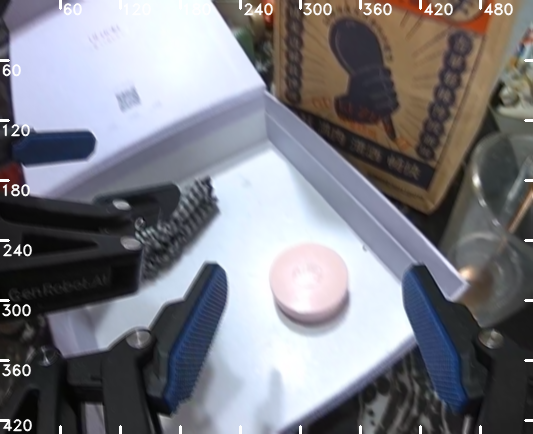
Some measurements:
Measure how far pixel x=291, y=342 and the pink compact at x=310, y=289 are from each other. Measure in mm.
About 38 millimeters
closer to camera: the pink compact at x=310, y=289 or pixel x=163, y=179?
The pink compact at x=310, y=289
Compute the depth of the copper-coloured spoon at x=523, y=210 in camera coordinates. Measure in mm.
About 162 millimeters
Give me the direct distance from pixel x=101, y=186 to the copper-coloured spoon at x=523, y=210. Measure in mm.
About 302 millimeters
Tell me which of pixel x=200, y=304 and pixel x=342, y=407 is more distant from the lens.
Pixel x=342, y=407
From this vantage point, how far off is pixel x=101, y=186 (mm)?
About 257 millimeters
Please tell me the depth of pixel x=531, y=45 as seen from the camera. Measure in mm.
About 1231 millimeters
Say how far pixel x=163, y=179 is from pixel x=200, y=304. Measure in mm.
About 209 millimeters
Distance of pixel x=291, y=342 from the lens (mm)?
About 211 millimeters
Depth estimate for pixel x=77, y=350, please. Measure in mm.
About 190 millimeters
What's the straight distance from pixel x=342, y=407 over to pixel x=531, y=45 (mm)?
About 1961 millimeters
